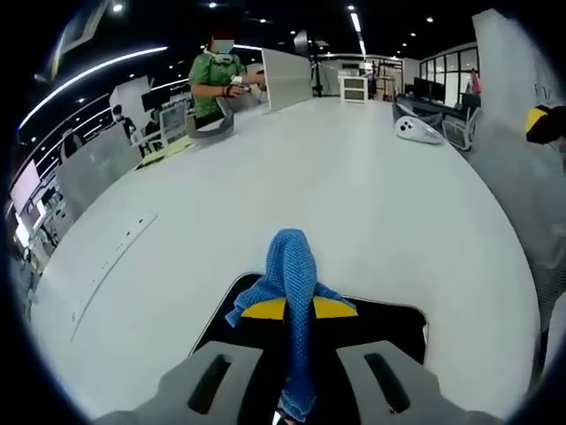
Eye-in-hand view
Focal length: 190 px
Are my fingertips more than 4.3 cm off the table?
Nope.
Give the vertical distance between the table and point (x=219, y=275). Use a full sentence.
Measured up from the table, point (x=219, y=275) is at 0.0 cm.
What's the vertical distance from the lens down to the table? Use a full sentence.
The lens's height over the table is 13.7 cm.
